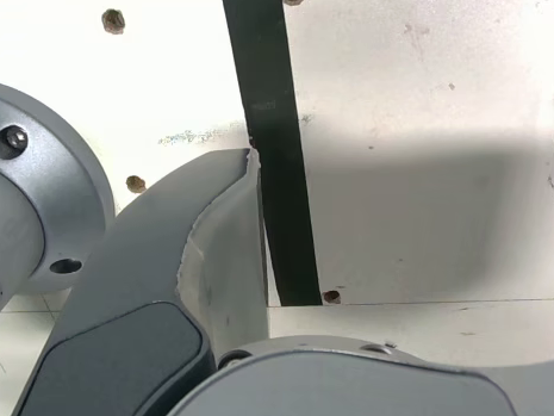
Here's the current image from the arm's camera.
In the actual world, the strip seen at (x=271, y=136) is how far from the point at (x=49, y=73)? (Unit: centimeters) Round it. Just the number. 9
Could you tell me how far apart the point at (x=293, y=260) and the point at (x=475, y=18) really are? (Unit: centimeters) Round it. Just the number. 12
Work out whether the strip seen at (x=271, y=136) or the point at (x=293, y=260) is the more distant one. point at (x=293, y=260)
